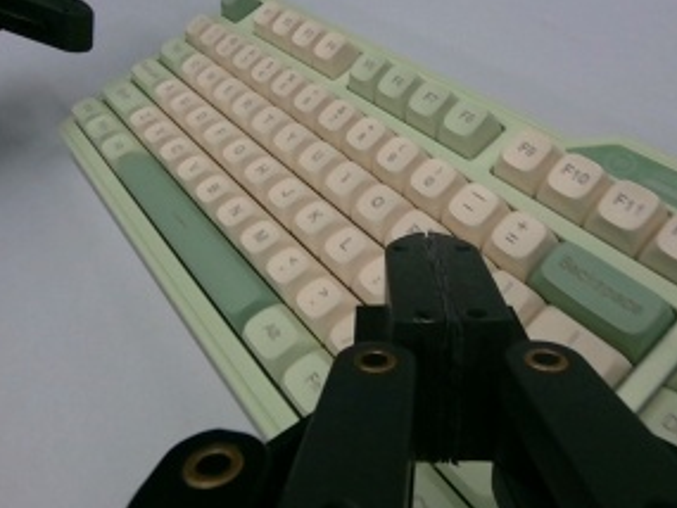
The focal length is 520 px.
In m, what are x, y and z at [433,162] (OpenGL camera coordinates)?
(0.034, 0.032, -0.179)

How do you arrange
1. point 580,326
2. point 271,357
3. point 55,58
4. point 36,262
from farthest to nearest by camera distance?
1. point 55,58
2. point 36,262
3. point 271,357
4. point 580,326

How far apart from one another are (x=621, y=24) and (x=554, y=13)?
3.6 centimetres

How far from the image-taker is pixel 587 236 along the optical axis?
0.499ft

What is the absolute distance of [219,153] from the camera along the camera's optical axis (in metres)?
0.23

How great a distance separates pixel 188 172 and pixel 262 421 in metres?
0.12

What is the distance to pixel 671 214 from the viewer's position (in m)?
0.14

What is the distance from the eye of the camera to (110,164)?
0.25 meters

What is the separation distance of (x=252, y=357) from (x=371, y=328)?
0.296 feet

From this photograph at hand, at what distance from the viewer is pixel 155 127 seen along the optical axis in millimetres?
251

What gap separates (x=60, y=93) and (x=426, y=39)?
9.85 inches

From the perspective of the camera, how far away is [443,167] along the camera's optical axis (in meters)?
0.18

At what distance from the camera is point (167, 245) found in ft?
0.70

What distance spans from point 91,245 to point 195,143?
0.239 feet

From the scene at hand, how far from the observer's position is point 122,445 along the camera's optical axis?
19.1 cm

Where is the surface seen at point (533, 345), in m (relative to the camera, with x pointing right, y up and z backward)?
(0.028, -0.013, -0.073)

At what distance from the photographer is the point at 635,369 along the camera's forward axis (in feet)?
0.42

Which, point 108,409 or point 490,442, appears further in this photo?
point 108,409

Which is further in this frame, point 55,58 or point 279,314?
point 55,58

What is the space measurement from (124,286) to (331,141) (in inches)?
4.43

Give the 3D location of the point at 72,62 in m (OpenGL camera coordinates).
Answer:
(-0.192, 0.139, -0.387)

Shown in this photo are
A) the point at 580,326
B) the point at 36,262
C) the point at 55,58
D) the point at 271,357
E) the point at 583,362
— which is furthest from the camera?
the point at 55,58
